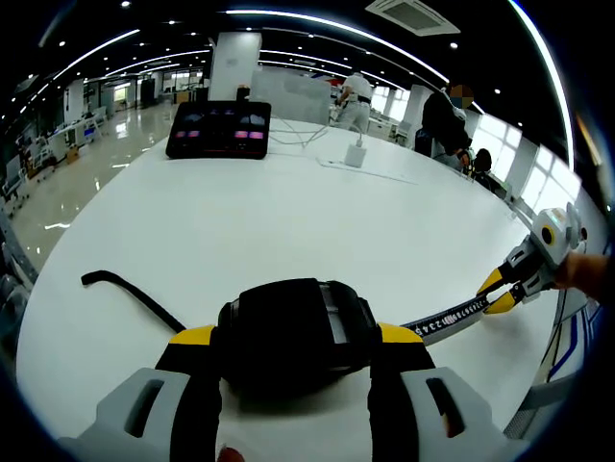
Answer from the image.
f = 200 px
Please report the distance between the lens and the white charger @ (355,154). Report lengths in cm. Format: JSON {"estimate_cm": 45}
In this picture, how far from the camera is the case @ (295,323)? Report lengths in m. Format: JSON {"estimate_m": 0.07}
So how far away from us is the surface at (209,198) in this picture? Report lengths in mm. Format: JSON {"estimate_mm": 265}
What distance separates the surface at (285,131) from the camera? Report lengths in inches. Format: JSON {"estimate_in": 26}
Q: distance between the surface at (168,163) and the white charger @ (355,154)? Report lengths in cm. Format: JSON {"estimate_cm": 42}
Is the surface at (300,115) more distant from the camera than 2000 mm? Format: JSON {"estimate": false}
